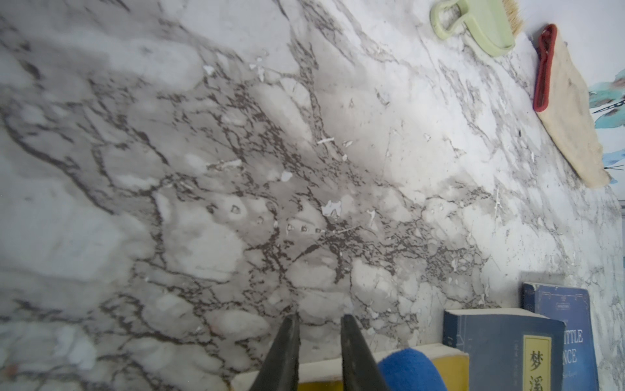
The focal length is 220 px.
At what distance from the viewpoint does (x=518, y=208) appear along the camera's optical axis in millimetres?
234

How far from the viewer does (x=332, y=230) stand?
0.12m

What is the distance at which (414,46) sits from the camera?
16.2 centimetres

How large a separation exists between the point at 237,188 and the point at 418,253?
4.90 inches

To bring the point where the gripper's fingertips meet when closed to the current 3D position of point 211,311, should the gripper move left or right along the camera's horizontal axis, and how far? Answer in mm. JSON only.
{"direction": "left", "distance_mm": 41}

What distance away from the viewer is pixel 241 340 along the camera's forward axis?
0.302ft

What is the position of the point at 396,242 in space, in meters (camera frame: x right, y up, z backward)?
(0.052, -0.026, -0.140)

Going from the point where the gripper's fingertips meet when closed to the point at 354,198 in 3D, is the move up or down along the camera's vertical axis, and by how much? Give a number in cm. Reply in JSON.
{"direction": "up", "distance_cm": 5.0}

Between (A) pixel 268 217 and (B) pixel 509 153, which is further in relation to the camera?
(B) pixel 509 153

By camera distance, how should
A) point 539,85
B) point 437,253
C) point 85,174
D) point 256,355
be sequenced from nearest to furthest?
point 85,174 < point 256,355 < point 437,253 < point 539,85

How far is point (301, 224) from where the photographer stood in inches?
4.29

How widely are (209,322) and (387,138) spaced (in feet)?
0.44

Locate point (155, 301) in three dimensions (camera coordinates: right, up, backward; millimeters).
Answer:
(-57, -35, -79)

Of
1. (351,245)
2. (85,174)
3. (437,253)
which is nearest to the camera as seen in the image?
(85,174)

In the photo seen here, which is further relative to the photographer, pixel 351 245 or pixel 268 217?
pixel 351 245

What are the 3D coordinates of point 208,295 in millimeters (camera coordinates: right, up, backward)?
(-42, -36, -87)

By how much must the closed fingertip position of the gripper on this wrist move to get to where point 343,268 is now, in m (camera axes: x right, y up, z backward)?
(0.016, 0.015, -0.024)

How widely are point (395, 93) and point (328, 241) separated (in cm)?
10.5

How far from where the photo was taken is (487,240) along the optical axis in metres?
0.20

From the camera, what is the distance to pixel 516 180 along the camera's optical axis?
0.24m

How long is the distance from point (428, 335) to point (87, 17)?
225 mm

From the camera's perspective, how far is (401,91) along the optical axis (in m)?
0.15

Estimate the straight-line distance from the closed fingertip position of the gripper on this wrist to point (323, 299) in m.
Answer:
0.02

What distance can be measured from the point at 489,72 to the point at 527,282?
8.13 inches

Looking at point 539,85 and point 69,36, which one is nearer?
point 69,36

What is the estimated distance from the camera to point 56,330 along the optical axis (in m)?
0.07

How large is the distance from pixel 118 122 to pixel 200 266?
0.06 m
